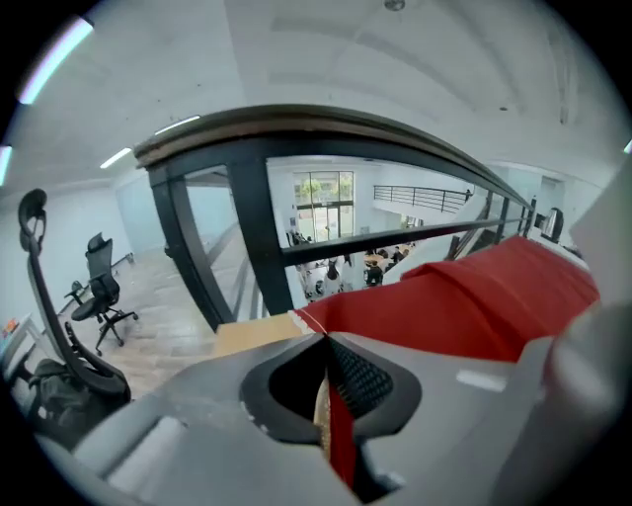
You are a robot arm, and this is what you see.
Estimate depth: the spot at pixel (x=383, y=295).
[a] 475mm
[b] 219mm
b
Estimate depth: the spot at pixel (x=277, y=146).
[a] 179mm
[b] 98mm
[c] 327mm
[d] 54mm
a
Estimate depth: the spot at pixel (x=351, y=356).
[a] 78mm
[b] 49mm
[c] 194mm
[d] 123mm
a
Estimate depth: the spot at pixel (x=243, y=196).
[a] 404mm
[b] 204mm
b
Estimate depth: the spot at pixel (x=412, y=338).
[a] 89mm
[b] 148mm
b
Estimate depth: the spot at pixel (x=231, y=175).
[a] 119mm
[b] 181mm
b
